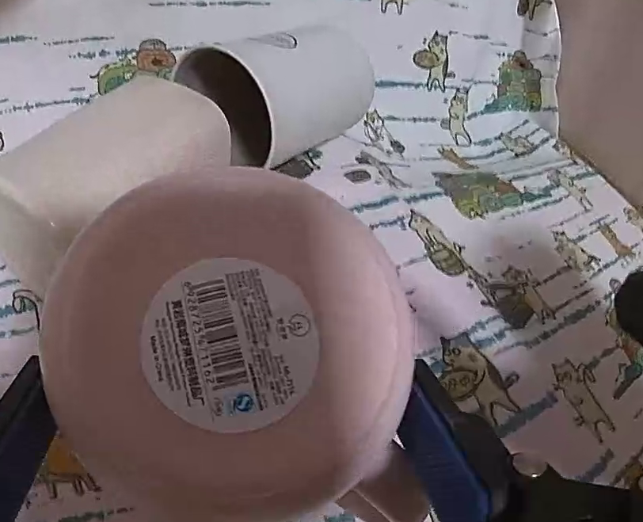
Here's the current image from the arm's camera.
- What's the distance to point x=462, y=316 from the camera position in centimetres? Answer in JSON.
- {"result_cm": 24.3}
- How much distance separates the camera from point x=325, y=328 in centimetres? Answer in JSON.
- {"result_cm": 9.4}
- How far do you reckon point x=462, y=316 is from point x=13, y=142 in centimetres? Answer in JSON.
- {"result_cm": 28.0}
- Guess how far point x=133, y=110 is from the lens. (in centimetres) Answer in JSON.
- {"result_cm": 19.1}
